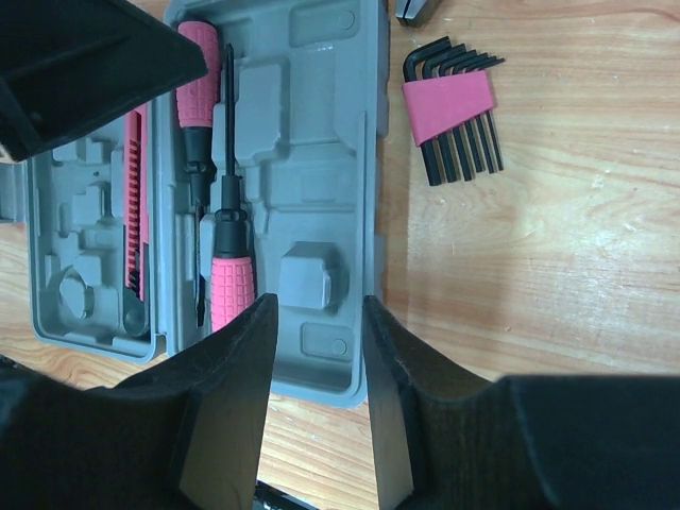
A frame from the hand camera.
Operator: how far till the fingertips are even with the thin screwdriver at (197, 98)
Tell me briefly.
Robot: About 117 millimeters, forward only.
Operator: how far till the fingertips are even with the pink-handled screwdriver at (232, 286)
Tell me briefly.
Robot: About 40 millimeters, forward only.
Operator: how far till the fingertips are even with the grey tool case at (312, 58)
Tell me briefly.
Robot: About 116 millimeters, forward only.
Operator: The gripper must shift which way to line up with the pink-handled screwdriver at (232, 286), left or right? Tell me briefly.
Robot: Left!
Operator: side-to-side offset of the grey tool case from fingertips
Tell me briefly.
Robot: Best guess: 5 millimeters left.
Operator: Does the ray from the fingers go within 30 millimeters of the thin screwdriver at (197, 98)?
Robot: No.
